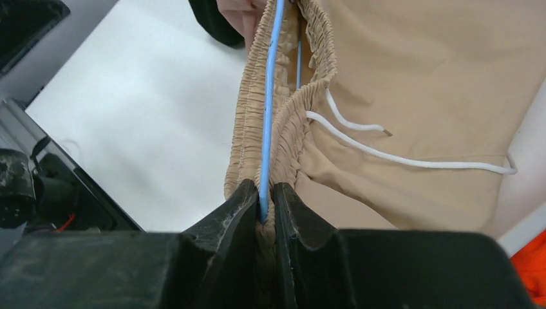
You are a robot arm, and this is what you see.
1. Less than 20 in from the camera: is that where the surface at <246, 34> is?
A: No B: Yes
B
2. Distance of the surface at <242, 192> from the lens?
A: 2.2 in B: 1.0 in C: 4.7 in D: 0.5 in
C
3. depth of the surface at <149, 135>
A: 17.6 in B: 34.8 in C: 8.9 in
A
4. Estimate the distance from the camera to the surface at <47, 224>.
A: 30.7 in B: 16.8 in C: 9.1 in D: 56.3 in
B
